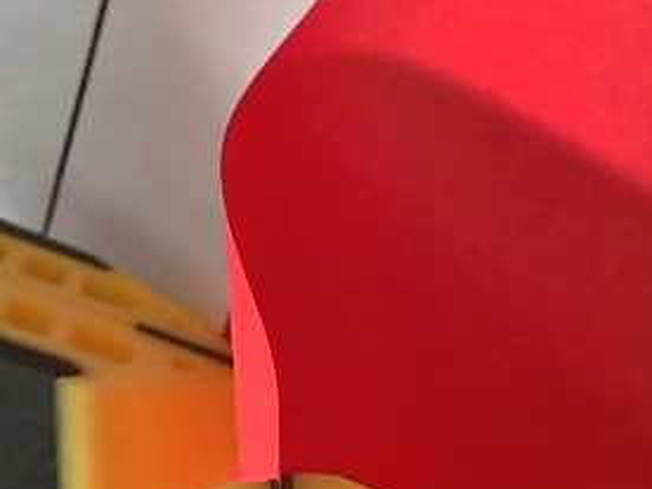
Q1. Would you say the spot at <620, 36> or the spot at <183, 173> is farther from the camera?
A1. the spot at <183, 173>

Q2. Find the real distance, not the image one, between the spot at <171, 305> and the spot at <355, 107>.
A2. 5.0 cm

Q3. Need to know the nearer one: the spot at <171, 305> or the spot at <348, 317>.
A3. the spot at <348, 317>

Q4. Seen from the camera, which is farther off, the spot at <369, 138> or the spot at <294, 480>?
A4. the spot at <369, 138>

